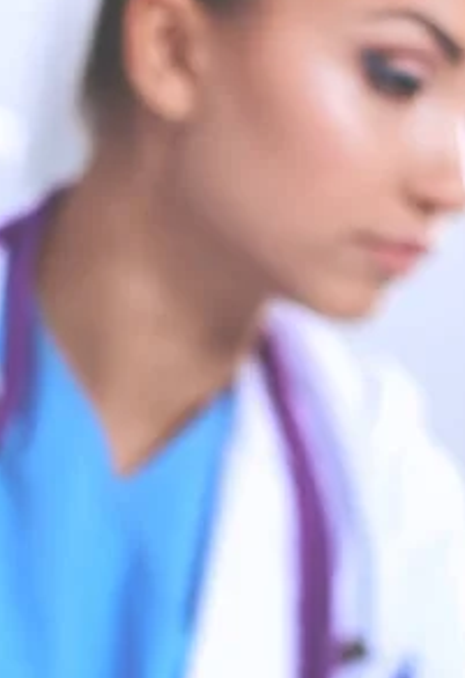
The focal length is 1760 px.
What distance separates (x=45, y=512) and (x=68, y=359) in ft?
0.31

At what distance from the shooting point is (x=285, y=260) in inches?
32.7

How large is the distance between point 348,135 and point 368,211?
4 centimetres

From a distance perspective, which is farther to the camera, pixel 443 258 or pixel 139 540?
pixel 443 258

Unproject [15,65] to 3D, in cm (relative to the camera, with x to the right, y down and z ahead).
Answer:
(-18, -22, 147)

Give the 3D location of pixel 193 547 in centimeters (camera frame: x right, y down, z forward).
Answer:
(-2, 10, 88)

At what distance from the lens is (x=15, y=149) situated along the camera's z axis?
1512 millimetres

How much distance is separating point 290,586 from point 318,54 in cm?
26

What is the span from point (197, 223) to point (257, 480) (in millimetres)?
135

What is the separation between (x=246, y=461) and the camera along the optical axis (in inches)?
35.5

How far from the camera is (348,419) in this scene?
94cm

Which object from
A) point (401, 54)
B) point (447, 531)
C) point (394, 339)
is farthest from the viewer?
point (394, 339)

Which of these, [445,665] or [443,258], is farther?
[443,258]

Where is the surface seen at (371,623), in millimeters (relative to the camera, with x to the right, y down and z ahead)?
(69, 141, 868)

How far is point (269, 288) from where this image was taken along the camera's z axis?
2.87 feet

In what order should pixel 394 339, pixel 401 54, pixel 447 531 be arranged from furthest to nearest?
pixel 394 339 → pixel 447 531 → pixel 401 54

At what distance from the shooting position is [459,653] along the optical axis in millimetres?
901

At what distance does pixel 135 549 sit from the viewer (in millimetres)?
860

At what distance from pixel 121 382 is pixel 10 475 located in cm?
9

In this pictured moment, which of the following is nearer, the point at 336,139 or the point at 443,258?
the point at 336,139

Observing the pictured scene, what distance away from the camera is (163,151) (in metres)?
0.89

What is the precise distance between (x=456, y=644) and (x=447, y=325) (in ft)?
2.85

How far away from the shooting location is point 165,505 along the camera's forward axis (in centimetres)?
88
